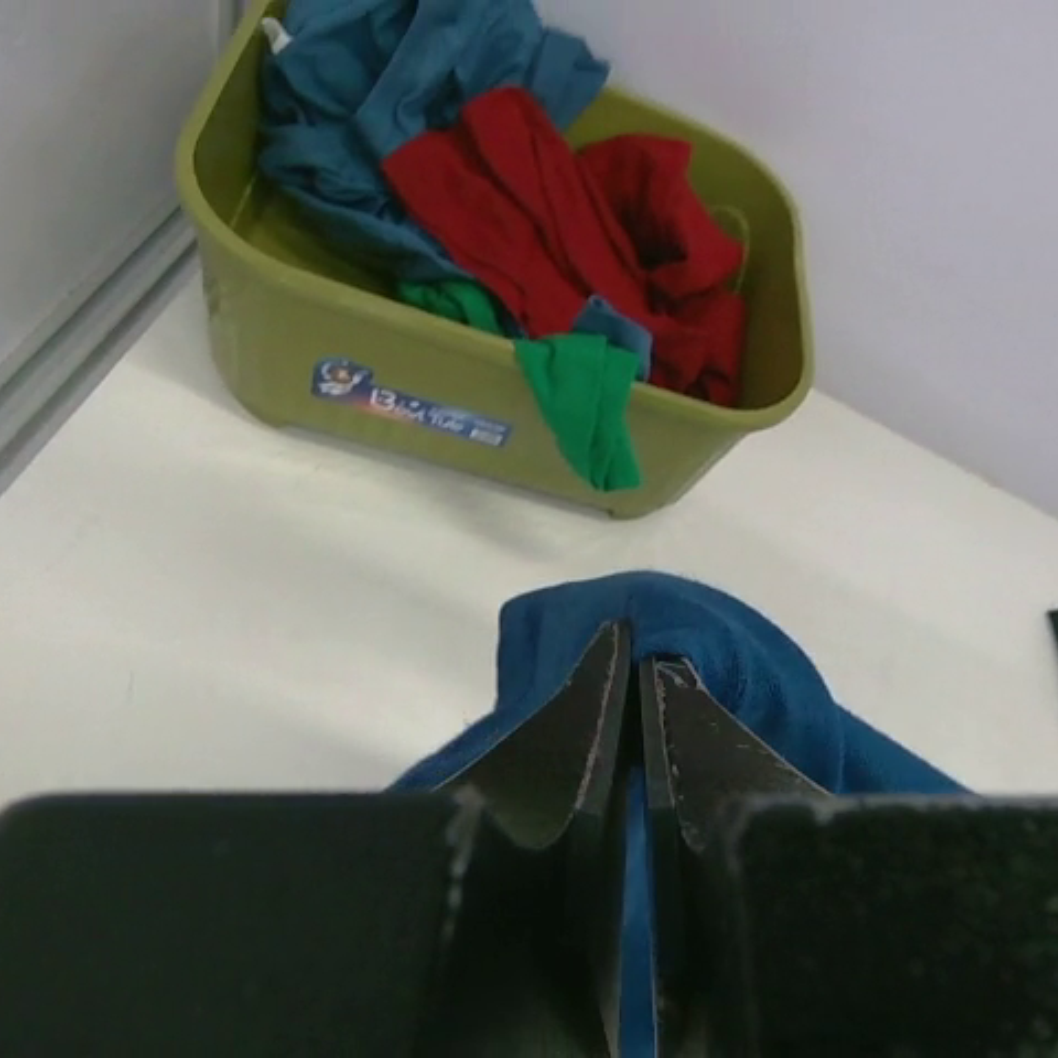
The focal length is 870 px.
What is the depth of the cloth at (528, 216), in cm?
58.5
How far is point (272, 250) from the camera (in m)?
0.603
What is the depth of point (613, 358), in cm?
46.9
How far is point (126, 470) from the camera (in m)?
0.525
